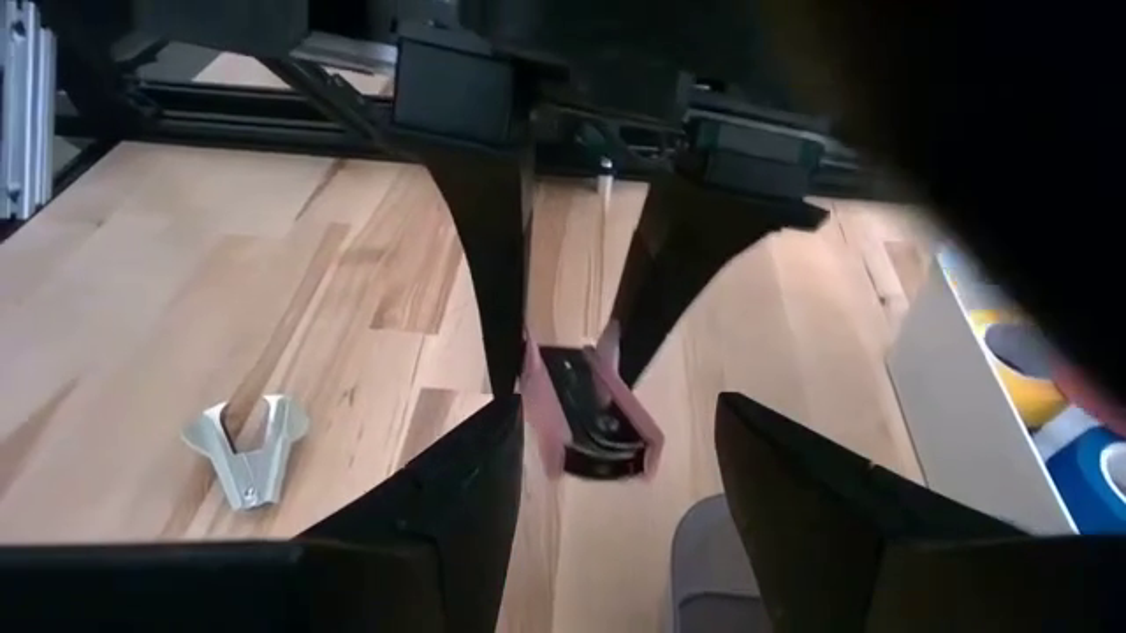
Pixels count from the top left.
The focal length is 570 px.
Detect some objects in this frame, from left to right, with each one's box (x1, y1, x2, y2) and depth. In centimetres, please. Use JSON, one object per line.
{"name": "silver metal staple remover", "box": [183, 394, 310, 510], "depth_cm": 27.1}
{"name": "gray rounded object", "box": [669, 494, 772, 633], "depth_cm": 25.8}
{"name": "white box", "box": [887, 250, 1077, 535], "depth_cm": 25.9}
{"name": "yellow tape roll", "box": [969, 309, 1066, 429], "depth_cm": 27.7}
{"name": "blue tape roll", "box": [1047, 427, 1126, 535], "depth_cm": 25.1}

